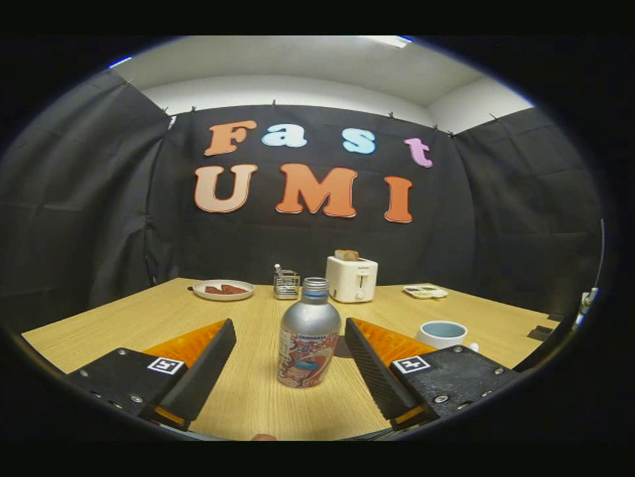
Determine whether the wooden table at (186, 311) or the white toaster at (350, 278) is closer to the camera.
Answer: the wooden table
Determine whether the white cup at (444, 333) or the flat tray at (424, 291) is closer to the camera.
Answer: the white cup
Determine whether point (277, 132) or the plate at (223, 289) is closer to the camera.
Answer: the plate at (223, 289)
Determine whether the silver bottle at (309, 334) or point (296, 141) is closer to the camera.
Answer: the silver bottle at (309, 334)
